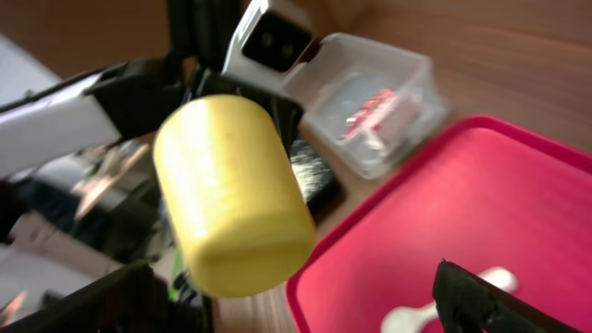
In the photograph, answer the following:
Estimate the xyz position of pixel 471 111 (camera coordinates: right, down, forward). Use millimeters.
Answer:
(277, -84, 462)

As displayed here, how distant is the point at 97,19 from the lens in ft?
2.096

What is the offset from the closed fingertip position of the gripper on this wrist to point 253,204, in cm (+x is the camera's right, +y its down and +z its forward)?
(-1.6, -1.9, 3.0)

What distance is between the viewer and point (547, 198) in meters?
0.337

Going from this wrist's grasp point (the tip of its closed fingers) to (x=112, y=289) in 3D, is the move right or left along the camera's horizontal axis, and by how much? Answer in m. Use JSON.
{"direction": "left", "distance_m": 0.045}

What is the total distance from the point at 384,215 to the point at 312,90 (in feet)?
1.249

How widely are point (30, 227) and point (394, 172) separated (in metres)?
0.501

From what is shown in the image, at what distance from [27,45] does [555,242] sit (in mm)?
932

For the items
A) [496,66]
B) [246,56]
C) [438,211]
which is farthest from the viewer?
[496,66]

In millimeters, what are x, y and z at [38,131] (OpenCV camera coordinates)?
(-229, -31, 267)

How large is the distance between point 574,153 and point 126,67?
0.477 metres

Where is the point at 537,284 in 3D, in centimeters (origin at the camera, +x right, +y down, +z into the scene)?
(24.9, 12.1, 30.2)

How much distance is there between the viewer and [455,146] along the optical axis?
443 mm

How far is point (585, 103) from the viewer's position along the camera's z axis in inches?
14.59

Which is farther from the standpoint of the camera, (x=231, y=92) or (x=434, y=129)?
(x=434, y=129)

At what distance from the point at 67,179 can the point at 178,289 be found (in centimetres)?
178.4

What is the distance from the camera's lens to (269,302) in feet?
1.640

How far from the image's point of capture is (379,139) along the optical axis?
18.45 inches

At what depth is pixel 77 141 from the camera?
27.9 cm

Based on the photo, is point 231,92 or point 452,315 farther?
point 231,92

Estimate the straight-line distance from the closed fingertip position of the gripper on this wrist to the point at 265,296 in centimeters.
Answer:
46.0

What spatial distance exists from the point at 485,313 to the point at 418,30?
2.356 ft

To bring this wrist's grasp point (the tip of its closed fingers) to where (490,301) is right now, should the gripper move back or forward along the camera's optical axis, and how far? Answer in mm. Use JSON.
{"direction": "back", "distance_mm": 26}

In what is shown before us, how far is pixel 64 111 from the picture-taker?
261 millimetres

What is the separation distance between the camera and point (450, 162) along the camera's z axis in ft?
1.431

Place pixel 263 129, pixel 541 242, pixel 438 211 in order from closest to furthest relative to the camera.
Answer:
pixel 263 129 < pixel 541 242 < pixel 438 211

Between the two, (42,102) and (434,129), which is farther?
(434,129)
